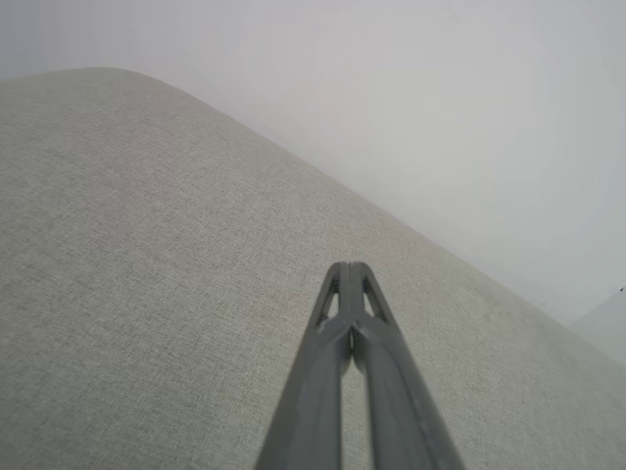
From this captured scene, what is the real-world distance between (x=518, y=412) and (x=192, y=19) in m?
0.685

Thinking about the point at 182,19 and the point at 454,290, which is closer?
the point at 454,290

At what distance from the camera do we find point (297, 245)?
0.314 meters

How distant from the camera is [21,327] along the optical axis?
7.56 inches

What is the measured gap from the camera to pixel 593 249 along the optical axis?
2.167 feet

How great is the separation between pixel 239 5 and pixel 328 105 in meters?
0.206

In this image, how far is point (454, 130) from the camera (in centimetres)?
57.6

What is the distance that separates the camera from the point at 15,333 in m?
0.189

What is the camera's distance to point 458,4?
0.466m

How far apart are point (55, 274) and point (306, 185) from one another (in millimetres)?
253

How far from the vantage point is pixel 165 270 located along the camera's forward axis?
0.244 m

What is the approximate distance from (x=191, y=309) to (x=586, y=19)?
64.0cm

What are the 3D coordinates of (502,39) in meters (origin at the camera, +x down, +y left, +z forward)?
(-0.303, -0.291, 0.479)

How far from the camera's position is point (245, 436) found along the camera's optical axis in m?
0.198

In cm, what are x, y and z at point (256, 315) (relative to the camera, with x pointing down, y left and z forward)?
(5.5, 3.9, 24.5)

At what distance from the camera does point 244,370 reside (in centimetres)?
21.8

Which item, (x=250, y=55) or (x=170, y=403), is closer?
(x=170, y=403)

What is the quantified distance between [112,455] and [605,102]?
2.425 ft

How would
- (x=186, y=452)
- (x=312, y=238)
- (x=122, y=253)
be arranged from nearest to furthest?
1. (x=186, y=452)
2. (x=122, y=253)
3. (x=312, y=238)

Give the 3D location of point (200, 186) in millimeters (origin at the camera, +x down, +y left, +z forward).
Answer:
(-45, 101, 321)

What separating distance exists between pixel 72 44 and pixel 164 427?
0.698 meters

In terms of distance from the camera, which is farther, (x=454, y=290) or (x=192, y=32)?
(x=192, y=32)

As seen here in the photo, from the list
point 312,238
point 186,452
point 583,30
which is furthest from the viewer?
point 583,30
